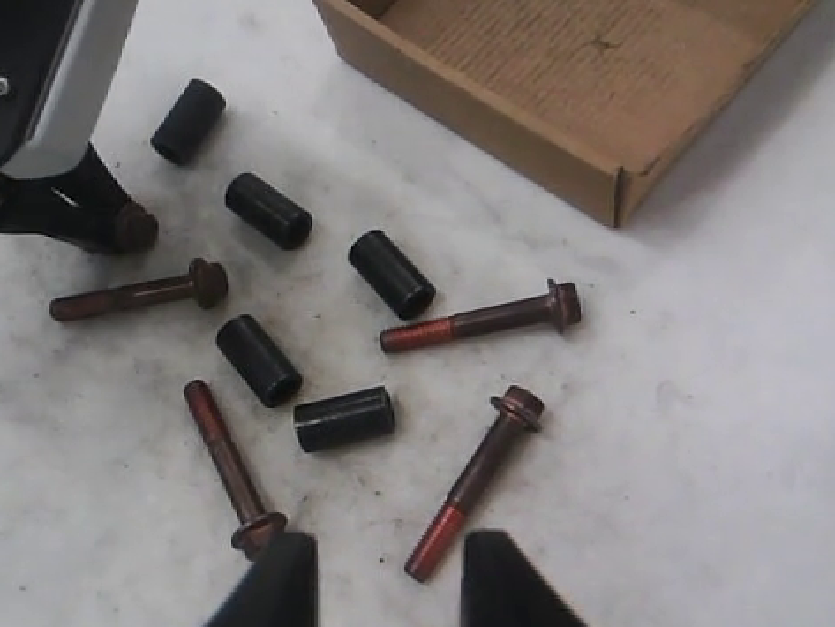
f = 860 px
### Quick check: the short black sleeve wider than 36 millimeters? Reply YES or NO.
NO

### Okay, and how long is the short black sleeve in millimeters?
37

